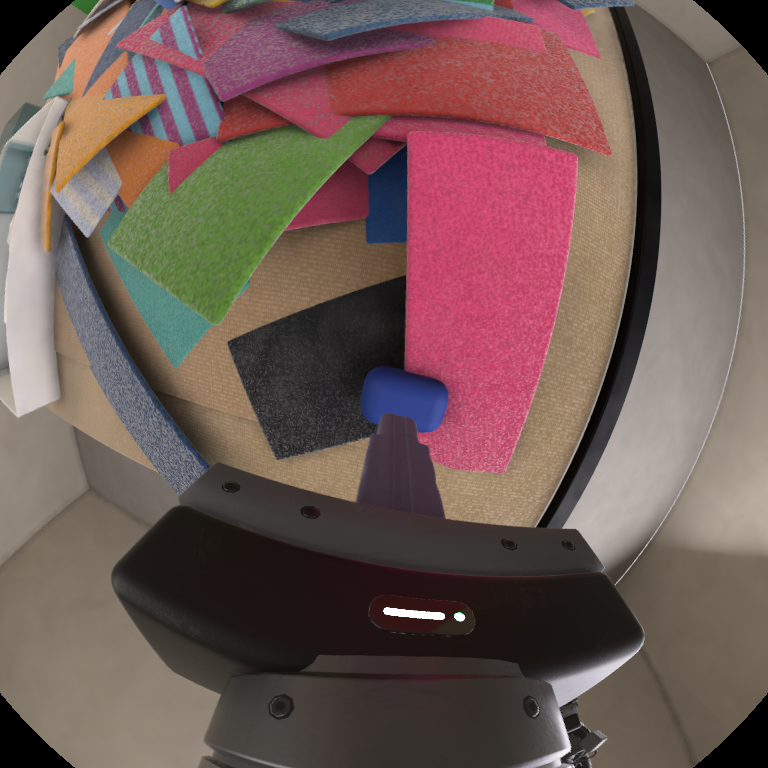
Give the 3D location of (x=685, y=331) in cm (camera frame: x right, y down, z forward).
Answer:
(161.7, -28.1, 98.6)

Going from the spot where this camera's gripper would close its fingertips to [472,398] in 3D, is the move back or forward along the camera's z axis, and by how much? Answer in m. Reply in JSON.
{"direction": "forward", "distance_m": 0.123}

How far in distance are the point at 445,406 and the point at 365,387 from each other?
83 mm

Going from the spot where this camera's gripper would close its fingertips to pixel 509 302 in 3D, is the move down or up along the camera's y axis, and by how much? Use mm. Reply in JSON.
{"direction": "up", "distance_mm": 103}

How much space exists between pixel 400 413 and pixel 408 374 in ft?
0.131

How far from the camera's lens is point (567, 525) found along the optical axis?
51.51 inches

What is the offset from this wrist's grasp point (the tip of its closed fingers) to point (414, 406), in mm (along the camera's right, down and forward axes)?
(23, -9, 104)

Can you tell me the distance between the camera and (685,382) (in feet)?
3.480

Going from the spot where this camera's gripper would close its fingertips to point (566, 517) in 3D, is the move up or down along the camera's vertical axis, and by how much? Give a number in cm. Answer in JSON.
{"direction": "down", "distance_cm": 18.2}

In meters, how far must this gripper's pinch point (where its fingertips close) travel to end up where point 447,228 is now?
0.168

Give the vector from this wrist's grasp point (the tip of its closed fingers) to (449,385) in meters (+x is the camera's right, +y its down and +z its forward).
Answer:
(0.061, -0.029, 0.119)

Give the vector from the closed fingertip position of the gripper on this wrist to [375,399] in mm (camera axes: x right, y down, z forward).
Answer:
(-15, -15, 105)

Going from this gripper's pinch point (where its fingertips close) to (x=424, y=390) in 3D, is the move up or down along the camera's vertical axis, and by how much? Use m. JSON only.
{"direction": "up", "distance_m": 0.024}

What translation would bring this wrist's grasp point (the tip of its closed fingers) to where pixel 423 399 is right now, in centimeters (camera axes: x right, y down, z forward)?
(3.2, -1.5, 10.3)

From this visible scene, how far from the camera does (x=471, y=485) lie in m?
0.381

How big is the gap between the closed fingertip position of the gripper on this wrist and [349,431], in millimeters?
177

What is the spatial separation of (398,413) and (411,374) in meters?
0.041

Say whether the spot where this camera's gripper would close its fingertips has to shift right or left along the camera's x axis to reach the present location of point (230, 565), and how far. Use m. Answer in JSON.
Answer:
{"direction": "left", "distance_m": 0.034}

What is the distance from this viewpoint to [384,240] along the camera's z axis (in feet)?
0.954

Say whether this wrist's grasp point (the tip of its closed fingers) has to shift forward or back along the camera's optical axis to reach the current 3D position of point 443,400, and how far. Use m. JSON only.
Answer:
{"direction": "forward", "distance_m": 0.107}
